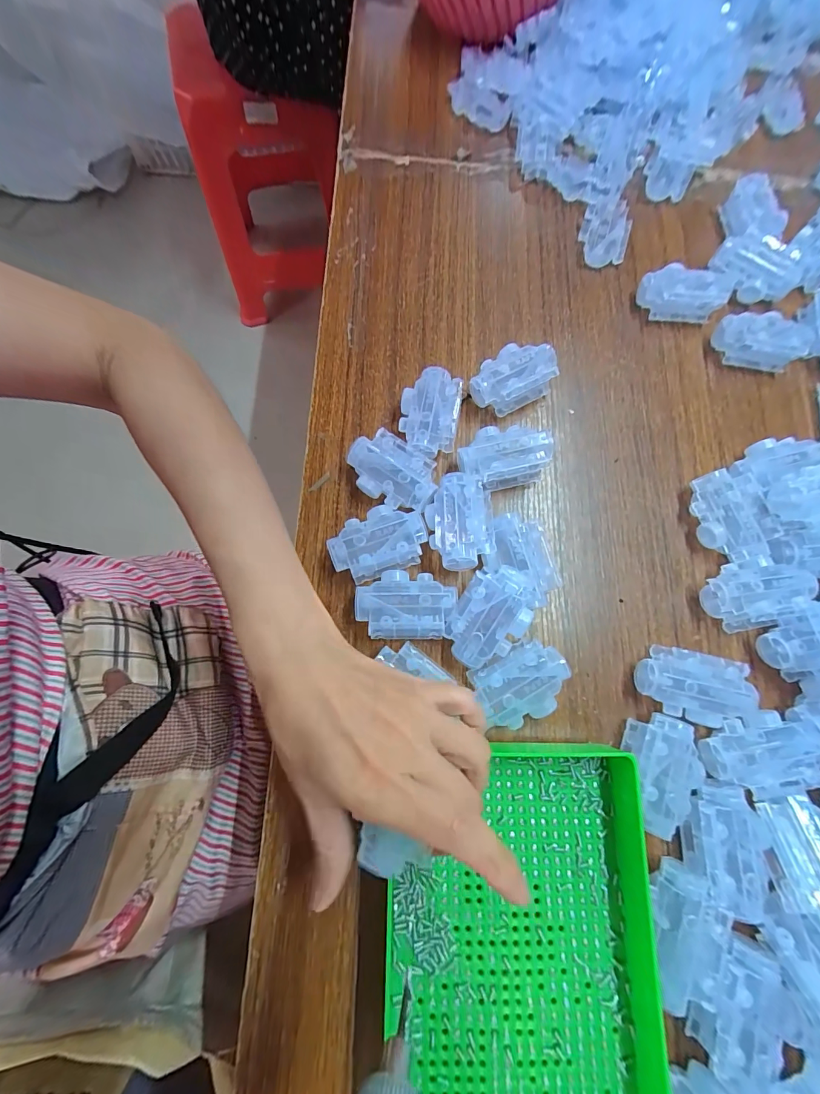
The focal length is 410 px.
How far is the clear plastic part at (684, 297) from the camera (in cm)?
35.9
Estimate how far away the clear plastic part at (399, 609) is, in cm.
28.7
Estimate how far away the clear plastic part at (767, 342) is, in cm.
35.1
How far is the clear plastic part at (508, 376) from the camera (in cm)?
32.8
